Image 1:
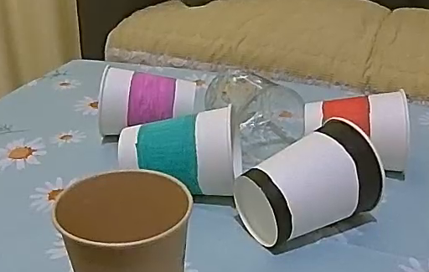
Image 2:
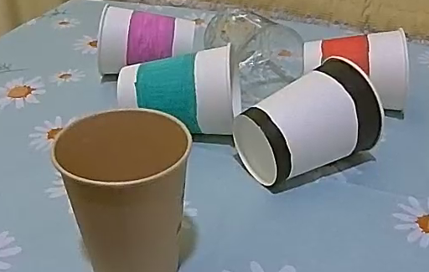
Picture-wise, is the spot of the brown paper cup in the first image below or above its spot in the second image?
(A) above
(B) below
B
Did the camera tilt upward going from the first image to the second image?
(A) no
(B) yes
A
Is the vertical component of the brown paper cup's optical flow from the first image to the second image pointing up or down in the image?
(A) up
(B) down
A
